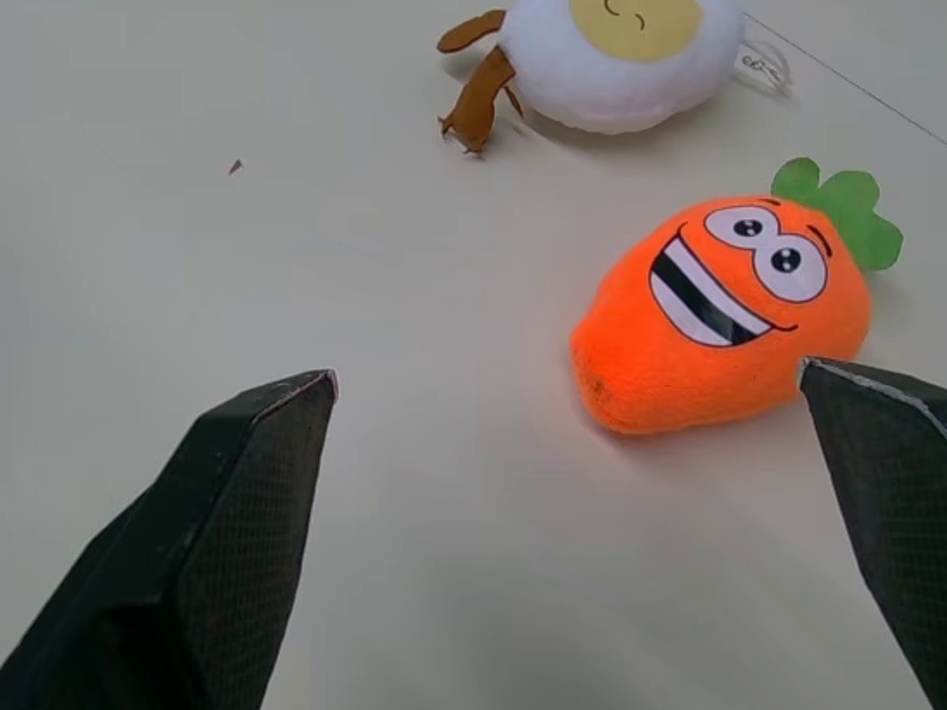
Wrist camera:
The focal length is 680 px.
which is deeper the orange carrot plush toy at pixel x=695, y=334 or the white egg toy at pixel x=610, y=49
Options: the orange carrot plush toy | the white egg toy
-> the white egg toy
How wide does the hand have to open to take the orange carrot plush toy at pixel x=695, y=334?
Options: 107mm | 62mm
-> 62mm
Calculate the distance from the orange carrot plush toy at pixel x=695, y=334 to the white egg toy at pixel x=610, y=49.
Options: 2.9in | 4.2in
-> 4.2in
